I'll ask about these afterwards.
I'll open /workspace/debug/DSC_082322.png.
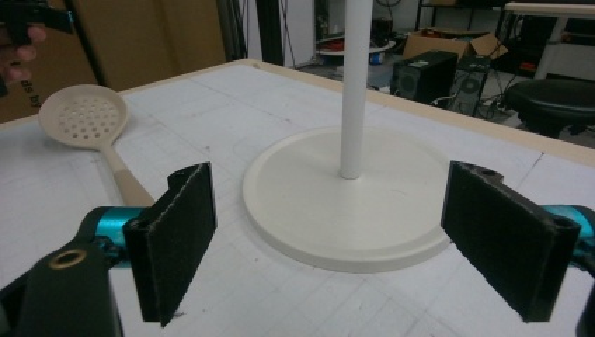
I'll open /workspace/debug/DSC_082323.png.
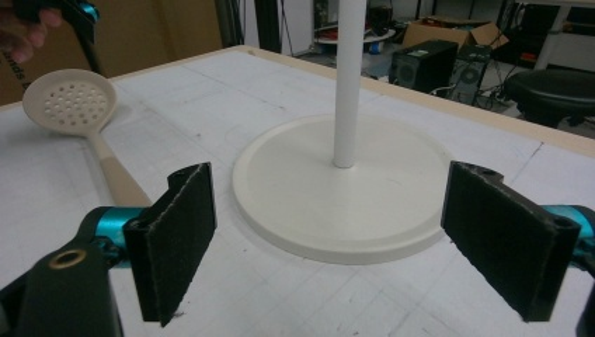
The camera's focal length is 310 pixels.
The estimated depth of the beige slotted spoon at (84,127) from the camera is 39 cm.
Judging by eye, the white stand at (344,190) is 25 cm from the camera.
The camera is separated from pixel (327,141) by 32 cm.
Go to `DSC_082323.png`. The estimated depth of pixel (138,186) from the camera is 28 cm.
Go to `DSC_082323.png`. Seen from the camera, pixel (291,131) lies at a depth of 34 cm.
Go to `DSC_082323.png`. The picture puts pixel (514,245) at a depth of 7 cm.
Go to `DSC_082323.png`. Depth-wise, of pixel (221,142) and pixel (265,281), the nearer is pixel (265,281).
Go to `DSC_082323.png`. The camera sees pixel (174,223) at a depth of 7 cm.
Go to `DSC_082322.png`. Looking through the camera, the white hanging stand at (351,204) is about 25 cm away.
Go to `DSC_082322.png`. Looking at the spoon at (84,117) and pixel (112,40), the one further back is pixel (112,40).
